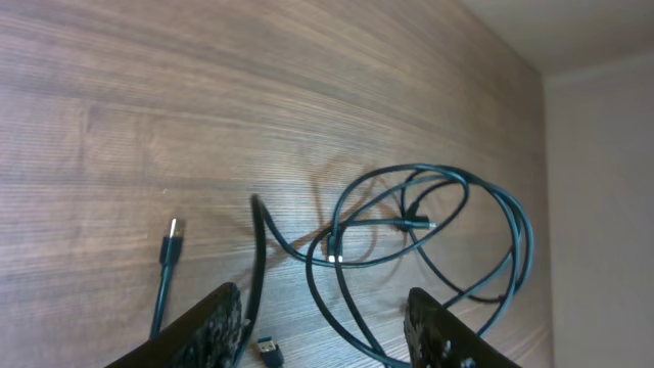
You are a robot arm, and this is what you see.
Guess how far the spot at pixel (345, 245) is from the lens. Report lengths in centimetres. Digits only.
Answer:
35.1
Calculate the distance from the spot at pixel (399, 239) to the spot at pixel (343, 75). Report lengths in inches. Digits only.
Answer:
8.2
